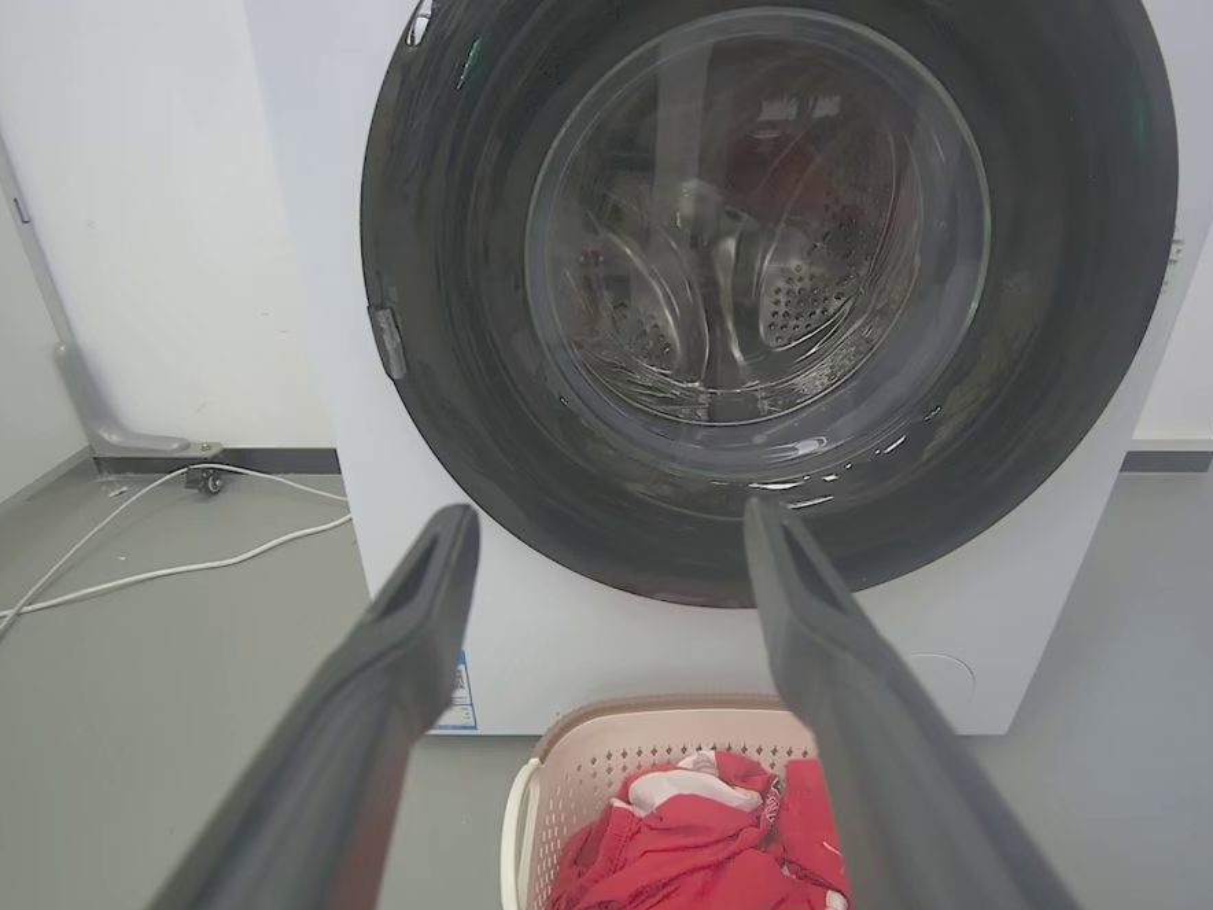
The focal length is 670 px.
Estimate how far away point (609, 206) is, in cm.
46.3
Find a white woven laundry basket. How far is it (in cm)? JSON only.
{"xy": [626, 736], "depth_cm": 56.4}
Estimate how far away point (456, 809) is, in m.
0.635
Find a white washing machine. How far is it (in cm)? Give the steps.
Position in the image: (736, 249)
Edges: (320, 367), (1154, 367)
Size in pixels = 1154 - 320 = 834 px
Physical size ≈ 60.1 cm
Distance from the camera = focal length · physical size / size in pixels = 670 · 60.1 / 834 = 48.3 cm
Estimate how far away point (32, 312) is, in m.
1.011
